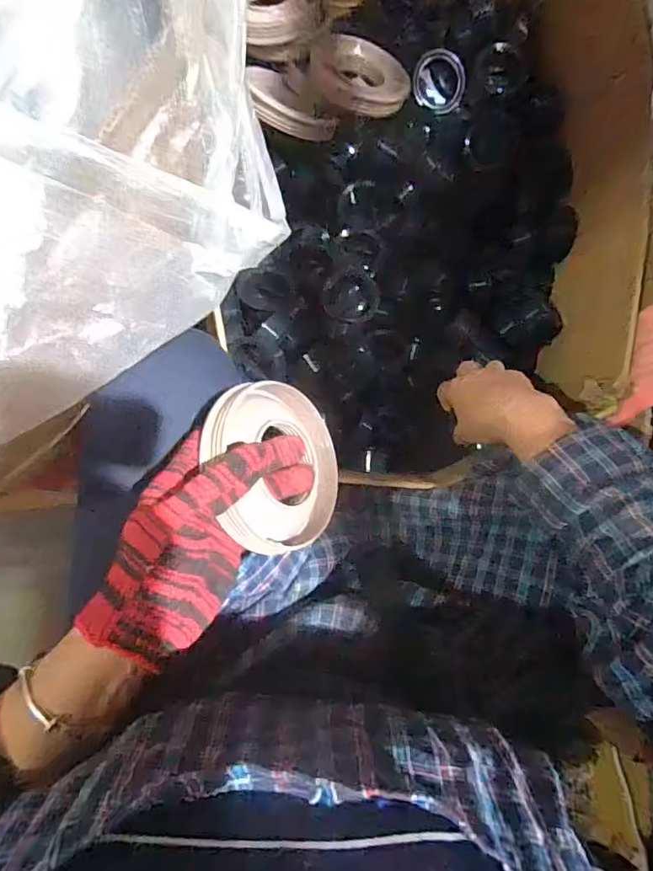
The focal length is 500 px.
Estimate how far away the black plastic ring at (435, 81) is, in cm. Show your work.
Opposite edges: (439, 48), (439, 114)
Physical size ≈ 8.6 cm
Size in the image = 114 - 48 = 66 px
Distance from the camera = focal length · physical size / size in the image = 500 · 8.6 / 66 = 65.2 cm
